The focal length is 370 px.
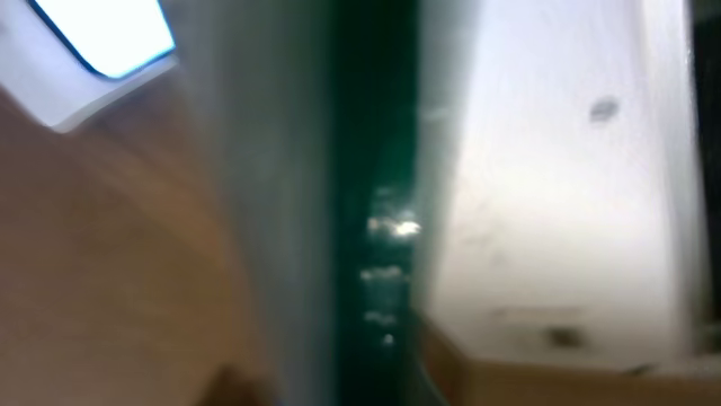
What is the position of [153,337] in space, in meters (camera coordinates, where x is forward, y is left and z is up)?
(0.310, 0.174, -0.116)

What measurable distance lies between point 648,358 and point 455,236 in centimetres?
38.6

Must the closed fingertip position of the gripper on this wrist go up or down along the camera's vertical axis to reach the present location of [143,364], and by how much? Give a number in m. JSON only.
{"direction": "down", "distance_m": 0.100}

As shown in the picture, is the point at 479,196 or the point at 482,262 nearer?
the point at 479,196

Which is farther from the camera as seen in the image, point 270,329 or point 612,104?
point 270,329

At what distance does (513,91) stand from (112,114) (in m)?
0.34

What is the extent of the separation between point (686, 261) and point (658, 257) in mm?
24

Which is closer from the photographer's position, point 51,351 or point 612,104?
point 51,351

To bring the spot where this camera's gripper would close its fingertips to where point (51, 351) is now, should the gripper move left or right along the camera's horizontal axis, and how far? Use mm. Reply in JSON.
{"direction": "left", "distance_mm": 215}

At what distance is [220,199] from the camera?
384mm

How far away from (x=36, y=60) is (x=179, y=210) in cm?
15.9

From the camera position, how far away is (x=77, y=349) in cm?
26.6

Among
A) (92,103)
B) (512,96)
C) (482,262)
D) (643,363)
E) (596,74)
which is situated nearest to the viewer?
(92,103)

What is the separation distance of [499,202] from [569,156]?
89mm

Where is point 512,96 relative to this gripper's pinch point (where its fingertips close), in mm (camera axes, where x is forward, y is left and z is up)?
(206, -128, 122)

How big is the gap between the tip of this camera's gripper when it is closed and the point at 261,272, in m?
0.31

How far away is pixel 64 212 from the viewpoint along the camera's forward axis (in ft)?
0.90

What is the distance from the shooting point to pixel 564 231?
404mm

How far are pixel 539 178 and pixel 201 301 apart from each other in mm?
350

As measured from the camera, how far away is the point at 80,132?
29.1cm

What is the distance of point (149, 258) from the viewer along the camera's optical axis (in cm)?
31.8

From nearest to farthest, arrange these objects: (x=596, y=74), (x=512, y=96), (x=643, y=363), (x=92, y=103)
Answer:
(x=92, y=103) → (x=596, y=74) → (x=512, y=96) → (x=643, y=363)

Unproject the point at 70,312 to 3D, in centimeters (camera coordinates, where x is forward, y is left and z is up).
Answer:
(26.7, 21.2, -8.2)

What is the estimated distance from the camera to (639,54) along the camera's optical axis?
0.25m

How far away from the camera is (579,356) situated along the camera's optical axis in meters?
0.61

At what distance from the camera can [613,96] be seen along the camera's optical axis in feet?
0.91

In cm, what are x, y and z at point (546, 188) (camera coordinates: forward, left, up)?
(36.5, -19.0, 1.3)
